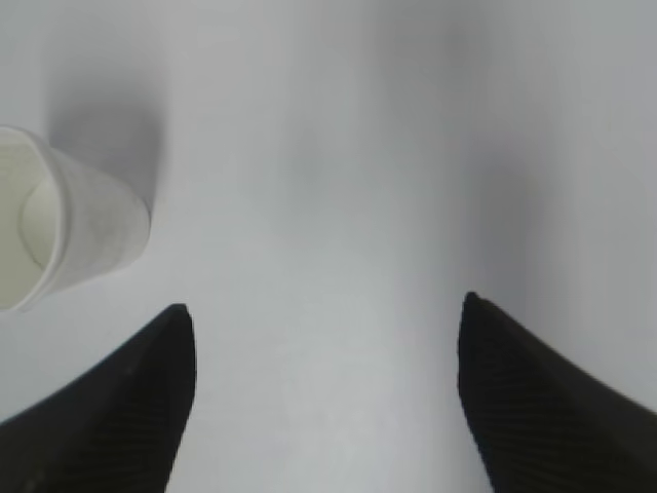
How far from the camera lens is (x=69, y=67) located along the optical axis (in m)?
0.28

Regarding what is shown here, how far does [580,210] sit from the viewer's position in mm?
248

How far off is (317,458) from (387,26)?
0.734 ft

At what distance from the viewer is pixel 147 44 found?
0.889 feet

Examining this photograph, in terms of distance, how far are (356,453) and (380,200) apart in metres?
0.13

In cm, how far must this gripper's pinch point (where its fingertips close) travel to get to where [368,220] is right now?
14.1

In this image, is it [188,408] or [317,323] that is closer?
[188,408]

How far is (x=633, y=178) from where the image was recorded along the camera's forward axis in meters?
0.24

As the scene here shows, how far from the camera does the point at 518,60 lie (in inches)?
9.91

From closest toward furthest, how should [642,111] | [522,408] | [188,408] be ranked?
[522,408]
[188,408]
[642,111]

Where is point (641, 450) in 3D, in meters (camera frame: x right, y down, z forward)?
(0.039, 0.028, 0.064)

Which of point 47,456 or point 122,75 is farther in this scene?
point 122,75

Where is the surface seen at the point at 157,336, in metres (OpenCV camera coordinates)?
(-0.034, 0.021, 0.100)

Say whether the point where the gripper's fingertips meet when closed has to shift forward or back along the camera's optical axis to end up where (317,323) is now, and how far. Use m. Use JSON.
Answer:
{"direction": "forward", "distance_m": 0.139}

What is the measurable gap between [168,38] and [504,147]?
0.18 m

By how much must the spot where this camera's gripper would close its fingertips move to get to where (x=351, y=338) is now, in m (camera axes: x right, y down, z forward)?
(0.012, 0.031, 0.137)

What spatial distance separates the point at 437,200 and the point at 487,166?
29 millimetres

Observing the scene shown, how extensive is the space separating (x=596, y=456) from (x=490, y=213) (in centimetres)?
19.6

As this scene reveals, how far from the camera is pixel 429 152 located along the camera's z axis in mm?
255

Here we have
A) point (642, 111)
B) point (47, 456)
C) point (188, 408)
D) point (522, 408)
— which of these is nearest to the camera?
point (47, 456)

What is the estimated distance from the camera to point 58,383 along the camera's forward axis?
273mm

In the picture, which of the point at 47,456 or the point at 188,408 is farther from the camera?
the point at 188,408

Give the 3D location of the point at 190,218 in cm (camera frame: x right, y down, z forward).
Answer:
(-7.4, -0.5, 26.7)

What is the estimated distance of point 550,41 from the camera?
25.0 centimetres

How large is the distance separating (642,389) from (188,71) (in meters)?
0.28

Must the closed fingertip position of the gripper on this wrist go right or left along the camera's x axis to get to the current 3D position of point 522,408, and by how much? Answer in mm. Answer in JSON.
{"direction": "right", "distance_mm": 34}

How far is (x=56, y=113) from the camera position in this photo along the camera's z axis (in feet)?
0.90
